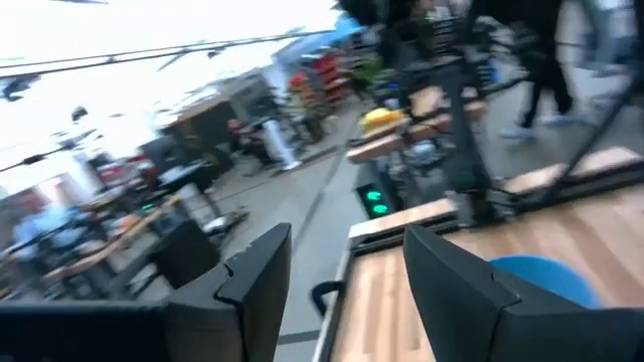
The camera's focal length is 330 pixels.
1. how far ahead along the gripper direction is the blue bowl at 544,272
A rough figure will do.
approx. 21 cm
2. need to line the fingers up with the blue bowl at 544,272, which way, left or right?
right
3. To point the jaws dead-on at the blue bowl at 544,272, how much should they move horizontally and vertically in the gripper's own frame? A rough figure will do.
right: 24 cm and down: 16 cm
